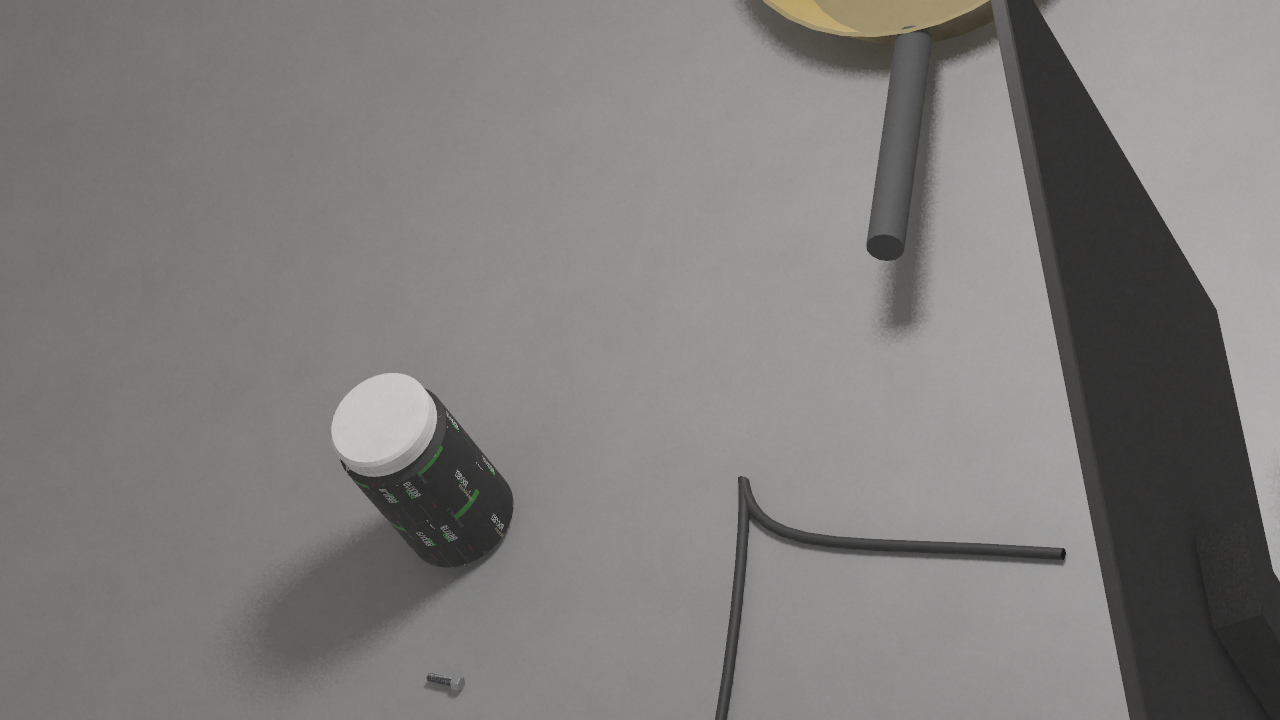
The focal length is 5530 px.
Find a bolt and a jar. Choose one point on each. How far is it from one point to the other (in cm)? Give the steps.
Bolt: at (445, 680), depth ≈ 320.0 cm
Jar: at (421, 470), depth ≈ 316.4 cm
Offset in the image plane ≈ 12.3 cm
Depth offset = 320.0 - 316.4 = 3.6 cm
Total distance = √(offset in the image plane² + depth offset²) = √(12.3² + 3.6²) = 12.8 cm
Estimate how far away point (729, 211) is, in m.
3.31
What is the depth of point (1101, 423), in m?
2.59
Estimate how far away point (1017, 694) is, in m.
3.05
